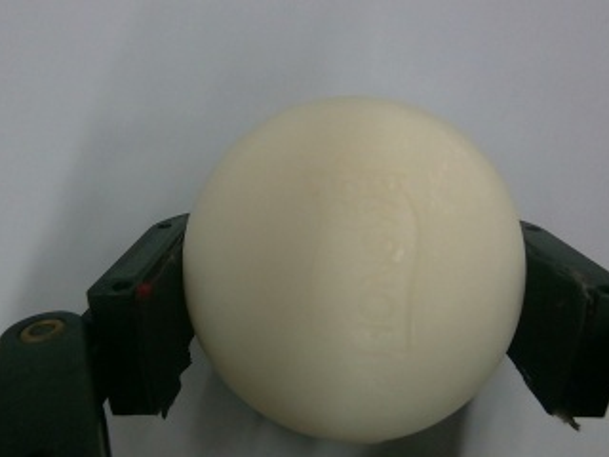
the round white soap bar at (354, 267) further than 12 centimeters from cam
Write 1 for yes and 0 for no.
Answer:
0
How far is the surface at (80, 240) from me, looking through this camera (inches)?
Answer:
approximately 4.9 inches
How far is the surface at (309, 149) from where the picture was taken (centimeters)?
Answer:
approximately 7.3 centimeters
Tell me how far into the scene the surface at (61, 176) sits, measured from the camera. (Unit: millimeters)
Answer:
approximately 127 millimeters
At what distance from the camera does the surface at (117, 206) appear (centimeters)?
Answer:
approximately 12.5 centimeters
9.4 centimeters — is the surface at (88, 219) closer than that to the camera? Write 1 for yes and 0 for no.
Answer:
0
